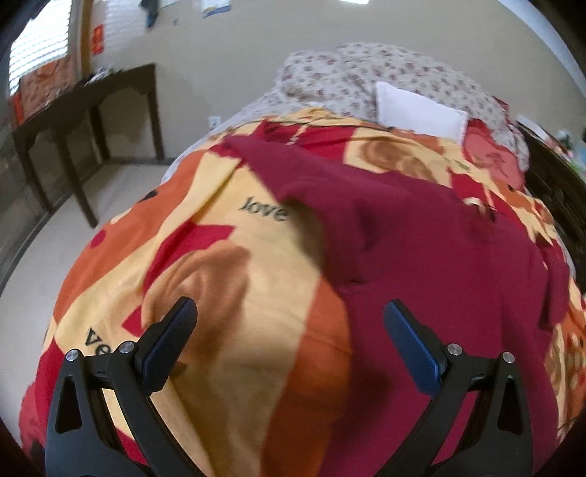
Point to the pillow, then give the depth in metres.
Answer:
(418,109), 0.655 metres

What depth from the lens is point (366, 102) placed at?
0.72 metres

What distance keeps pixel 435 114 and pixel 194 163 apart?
2.867 ft

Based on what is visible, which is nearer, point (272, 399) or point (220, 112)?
point (272, 399)

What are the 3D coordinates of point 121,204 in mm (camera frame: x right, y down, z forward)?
(-1113, -231, 1173)

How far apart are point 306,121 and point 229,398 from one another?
571 millimetres

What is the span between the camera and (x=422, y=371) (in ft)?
0.21

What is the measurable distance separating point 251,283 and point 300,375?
88 millimetres

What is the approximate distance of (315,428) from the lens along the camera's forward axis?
12.4 cm

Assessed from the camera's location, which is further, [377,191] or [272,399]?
[377,191]

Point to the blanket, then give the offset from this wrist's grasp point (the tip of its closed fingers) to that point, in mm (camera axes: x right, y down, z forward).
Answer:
(234,256), offset (-51, -19, 75)

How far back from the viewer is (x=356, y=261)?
0.600ft

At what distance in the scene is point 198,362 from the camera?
0.468 ft

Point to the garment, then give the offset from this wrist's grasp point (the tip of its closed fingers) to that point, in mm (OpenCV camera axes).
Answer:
(421, 234), offset (150, -41, 95)

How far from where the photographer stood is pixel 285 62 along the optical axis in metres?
0.73

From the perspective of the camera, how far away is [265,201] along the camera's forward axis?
0.26m

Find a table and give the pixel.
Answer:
(88, 98)

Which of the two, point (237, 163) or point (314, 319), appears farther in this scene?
point (237, 163)

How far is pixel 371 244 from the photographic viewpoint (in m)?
0.22

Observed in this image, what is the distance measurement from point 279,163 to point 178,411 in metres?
0.28

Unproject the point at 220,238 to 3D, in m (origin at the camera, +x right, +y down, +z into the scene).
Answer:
(-0.069, -0.002, 0.218)
